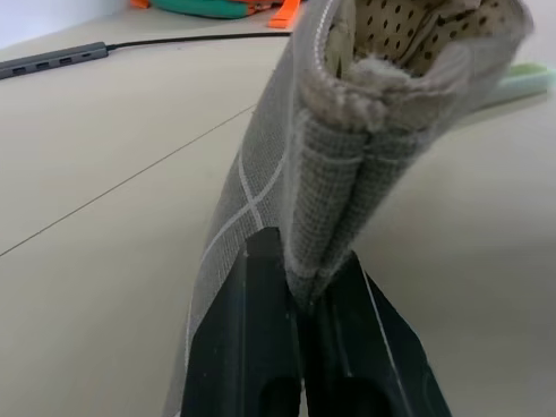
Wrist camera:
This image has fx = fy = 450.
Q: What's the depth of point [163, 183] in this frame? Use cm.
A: ~25.6 centimeters
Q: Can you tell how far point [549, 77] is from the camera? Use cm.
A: ~32.0 centimeters
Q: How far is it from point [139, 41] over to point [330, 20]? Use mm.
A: ~462 millimeters
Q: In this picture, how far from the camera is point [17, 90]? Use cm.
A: ~40.6 centimeters
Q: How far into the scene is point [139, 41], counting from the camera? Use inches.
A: ~19.3 inches
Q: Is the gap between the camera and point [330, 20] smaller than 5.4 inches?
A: yes
